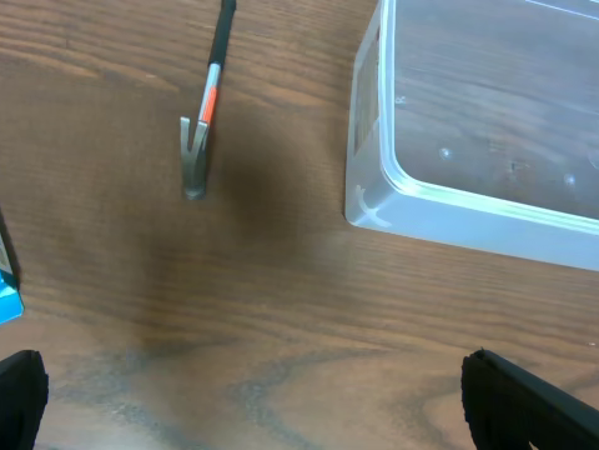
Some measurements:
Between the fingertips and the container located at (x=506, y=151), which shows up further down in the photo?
the fingertips

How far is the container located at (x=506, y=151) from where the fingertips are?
roughly 34.2cm

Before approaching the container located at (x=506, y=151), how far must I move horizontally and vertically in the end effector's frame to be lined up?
20.7cm to the right, 2.4cm down

